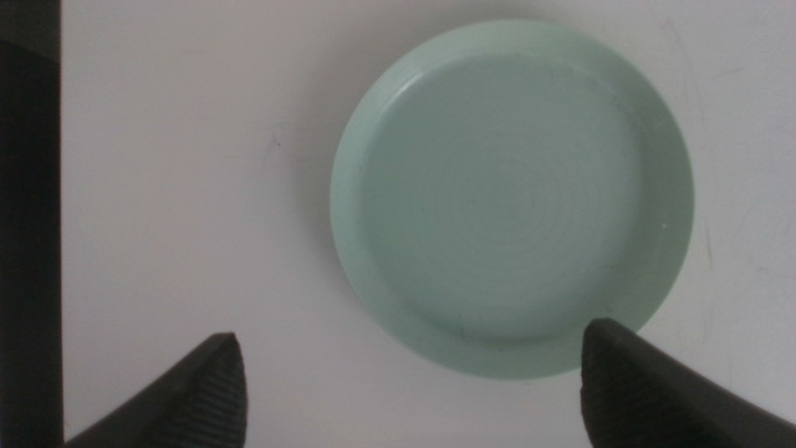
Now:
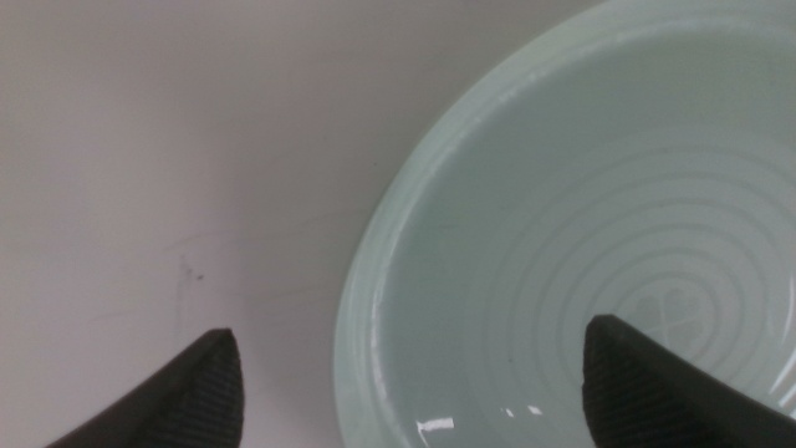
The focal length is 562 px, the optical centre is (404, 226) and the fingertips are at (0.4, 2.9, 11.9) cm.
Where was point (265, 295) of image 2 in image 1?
[307, 158]
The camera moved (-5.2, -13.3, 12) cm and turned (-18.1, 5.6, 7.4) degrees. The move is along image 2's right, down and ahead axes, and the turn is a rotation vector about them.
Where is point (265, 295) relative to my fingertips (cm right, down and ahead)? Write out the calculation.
In image 1: (307, 158)
Lens distortion: small
With the camera's turn undone = (307, 158) rotated by (18.1, -5.6, -7.4) degrees = (216, -21)
Shift in y = -21 - 295 = -316 px
Pixels from centre = -21 - 226 = -247 px
Depth = (focal length · move down - pixels from centre · move ahead) / shift = (562 · (-13.3) - (-247) · 12) / (-316) = (-7474.6 - (-2964)) / (-316) = -4510.6 / (-316) = 14.3 cm
Right of the camera = (x - centre x) · depth / focal length = (265 - 404) · 14.3 / 562 = -3.5 cm
Down from the camera = (y - centre y) · depth / focal length = (295 - 226) · 14.3 / 562 = 1.8 cm
From the fingertips = (right, down, depth) - fingertips = (-3.5, 1.8, 14.3) - (0.4, 2.9, 11.9) = (-3.9, -1.1, 2.4) cm
Between the fingers? no
